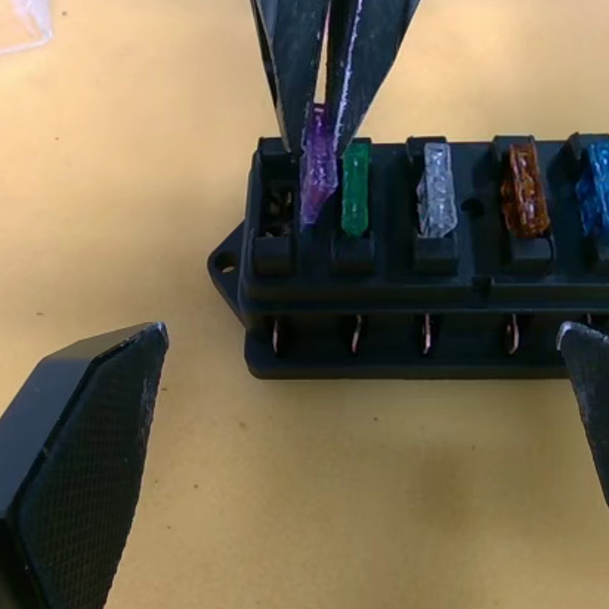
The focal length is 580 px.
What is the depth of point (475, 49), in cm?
17.1
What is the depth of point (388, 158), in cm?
12.1
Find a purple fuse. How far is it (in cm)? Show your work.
Location: (318, 163)
Opposite edges: (319, 104), (319, 218)
Span in the image = 218 - 104 = 114 px
Actual span ≈ 2.1 cm
Distance = focal length × actual span / span in the image = 580 × 2.1 / 114 = 10.7 cm
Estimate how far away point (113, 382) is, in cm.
7.6
